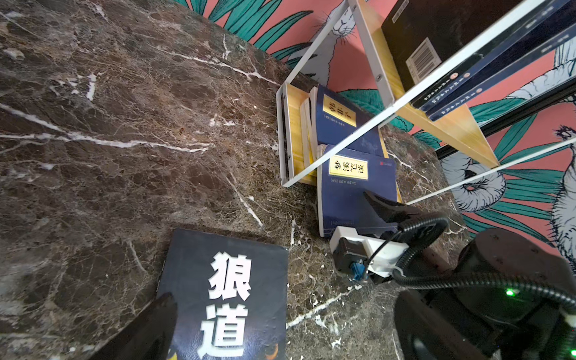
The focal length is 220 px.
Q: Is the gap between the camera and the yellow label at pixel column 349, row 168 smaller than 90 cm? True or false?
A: True
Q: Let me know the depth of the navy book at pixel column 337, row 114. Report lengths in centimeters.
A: 40.3
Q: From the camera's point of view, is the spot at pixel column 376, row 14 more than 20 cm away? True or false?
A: True
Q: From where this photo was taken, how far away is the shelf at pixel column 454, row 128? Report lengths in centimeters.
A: 31.2
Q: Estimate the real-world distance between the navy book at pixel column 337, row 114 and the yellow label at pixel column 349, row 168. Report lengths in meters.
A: 0.098
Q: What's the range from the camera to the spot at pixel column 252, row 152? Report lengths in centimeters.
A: 37.0
